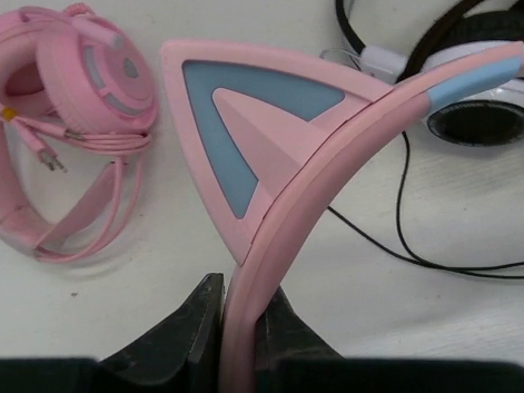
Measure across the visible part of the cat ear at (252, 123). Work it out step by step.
Actual size ≈ 4.2 cm
Edges: (163, 46), (302, 165)
Size in the image = √((302 − 163)² + (165 − 46)²) = 183 px
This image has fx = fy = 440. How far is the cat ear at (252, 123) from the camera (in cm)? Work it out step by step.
Depth = focal length × actual size ÷ size in the image = 440 × 4.2 ÷ 183 = 10.1 cm
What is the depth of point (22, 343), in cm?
44.3
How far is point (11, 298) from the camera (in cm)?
44.6
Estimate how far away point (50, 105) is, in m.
0.38
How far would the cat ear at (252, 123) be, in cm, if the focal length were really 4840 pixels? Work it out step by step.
Depth = focal length × actual size ÷ size in the image = 4840 × 4.2 ÷ 183 = 111.1 cm
